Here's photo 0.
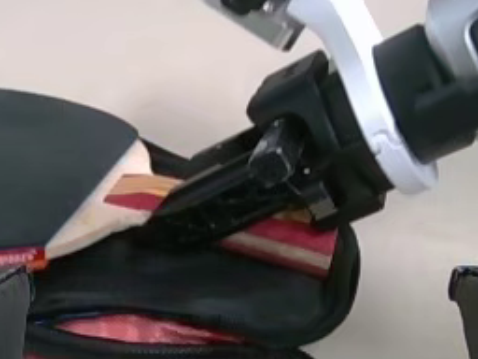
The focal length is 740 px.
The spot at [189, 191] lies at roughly 290 millimetres from the camera.
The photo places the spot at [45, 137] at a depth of 340 millimetres.
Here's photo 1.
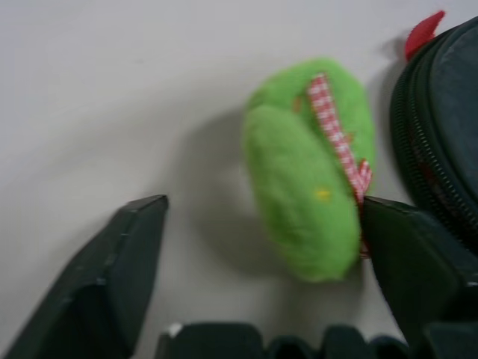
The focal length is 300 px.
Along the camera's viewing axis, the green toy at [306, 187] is 77 millimetres out.
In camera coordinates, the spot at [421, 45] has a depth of 151 millimetres.
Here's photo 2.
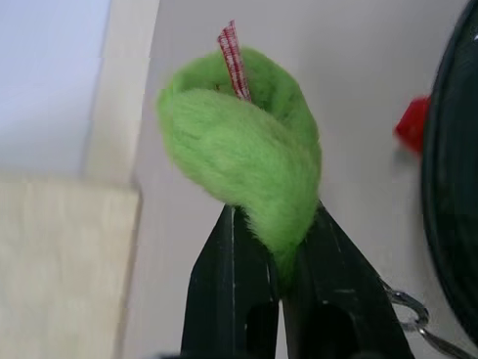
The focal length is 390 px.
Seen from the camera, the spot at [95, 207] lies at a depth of 358 millimetres.
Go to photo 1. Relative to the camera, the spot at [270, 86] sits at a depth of 99 millimetres.
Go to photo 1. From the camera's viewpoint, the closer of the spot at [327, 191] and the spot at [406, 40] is the spot at [327, 191].
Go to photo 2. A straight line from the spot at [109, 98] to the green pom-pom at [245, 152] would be 540 millimetres long.
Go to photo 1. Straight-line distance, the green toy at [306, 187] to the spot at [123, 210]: 49 millimetres.
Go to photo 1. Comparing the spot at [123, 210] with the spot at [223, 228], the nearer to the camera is the spot at [123, 210].
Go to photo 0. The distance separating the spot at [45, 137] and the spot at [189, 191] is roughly 90 millimetres.
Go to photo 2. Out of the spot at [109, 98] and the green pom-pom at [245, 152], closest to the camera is the green pom-pom at [245, 152].
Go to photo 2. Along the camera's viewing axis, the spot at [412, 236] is 143 millimetres out.
